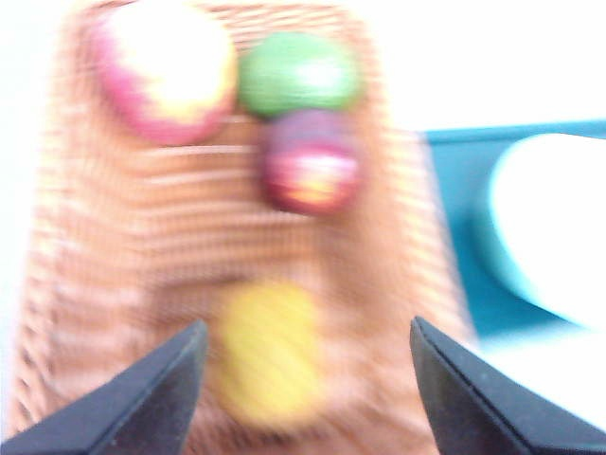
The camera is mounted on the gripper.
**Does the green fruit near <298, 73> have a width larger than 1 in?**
Yes

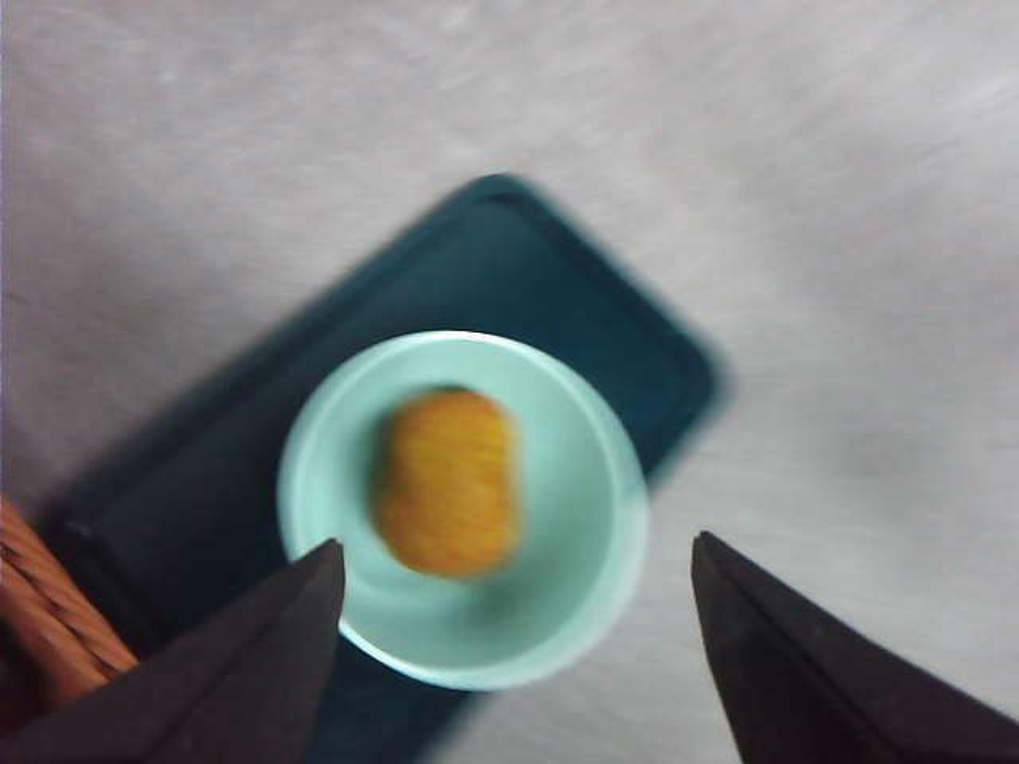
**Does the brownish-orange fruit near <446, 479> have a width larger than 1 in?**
Yes

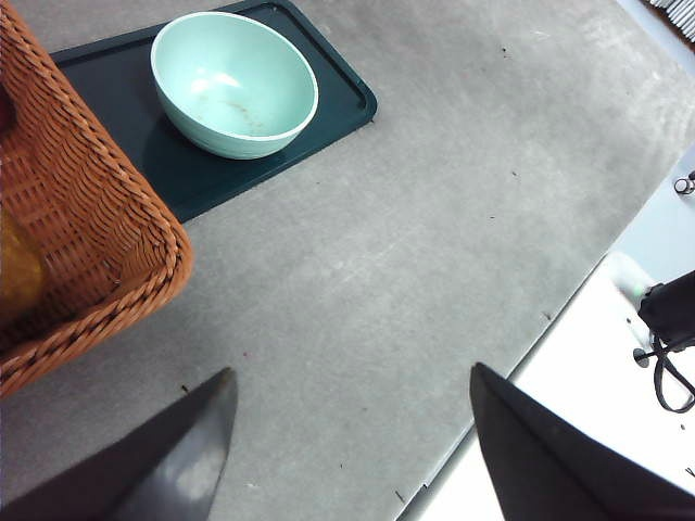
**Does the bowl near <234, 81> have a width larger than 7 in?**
No

